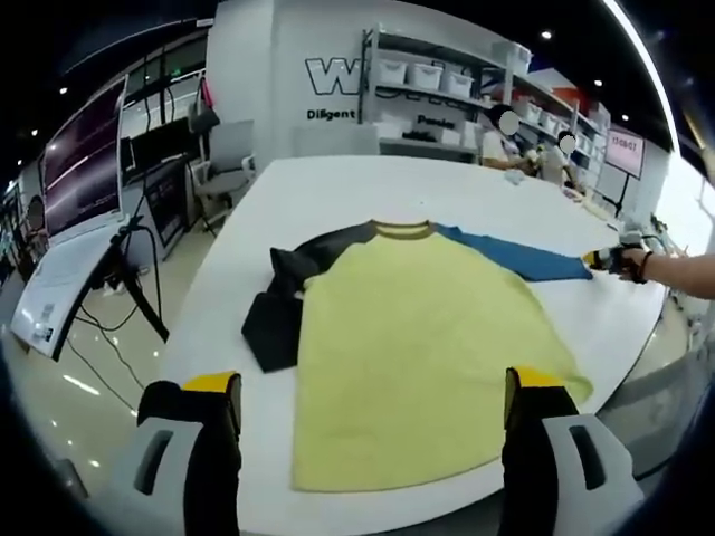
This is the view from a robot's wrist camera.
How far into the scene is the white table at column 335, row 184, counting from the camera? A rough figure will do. 67 cm
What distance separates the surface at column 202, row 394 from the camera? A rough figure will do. 7 cm
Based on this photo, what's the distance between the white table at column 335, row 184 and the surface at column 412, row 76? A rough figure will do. 189 cm
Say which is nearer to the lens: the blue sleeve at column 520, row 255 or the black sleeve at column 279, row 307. the black sleeve
